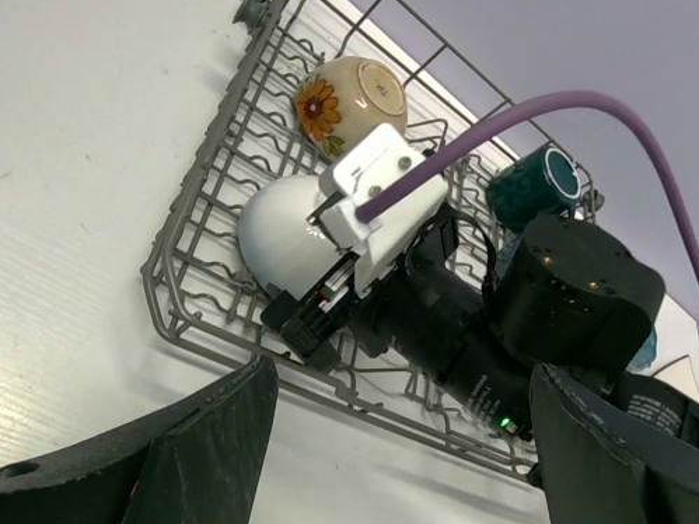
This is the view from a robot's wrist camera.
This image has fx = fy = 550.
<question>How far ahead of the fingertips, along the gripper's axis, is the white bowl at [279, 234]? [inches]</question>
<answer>8.7 inches.</answer>
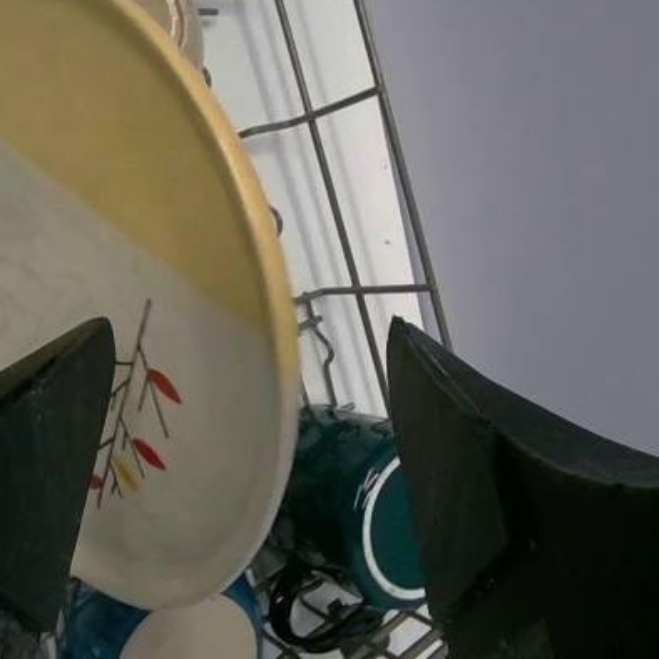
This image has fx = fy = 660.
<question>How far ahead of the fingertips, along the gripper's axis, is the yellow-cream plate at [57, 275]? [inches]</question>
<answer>2.0 inches.</answer>
